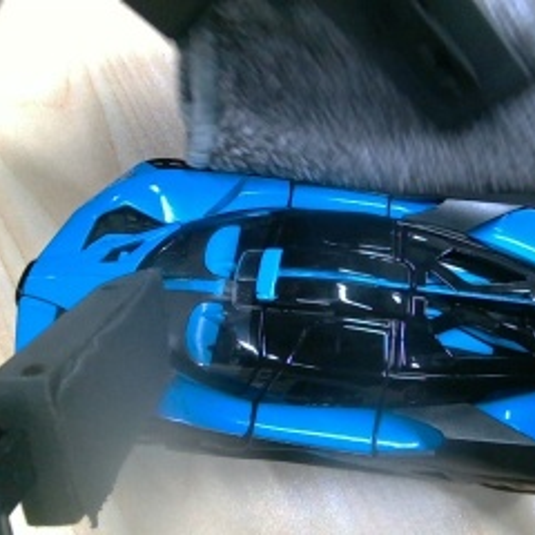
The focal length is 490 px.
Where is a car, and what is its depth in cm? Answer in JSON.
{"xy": [375, 308], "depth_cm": 9.4}
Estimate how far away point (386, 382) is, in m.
0.092
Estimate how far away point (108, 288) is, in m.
0.080
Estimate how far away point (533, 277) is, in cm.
10.2
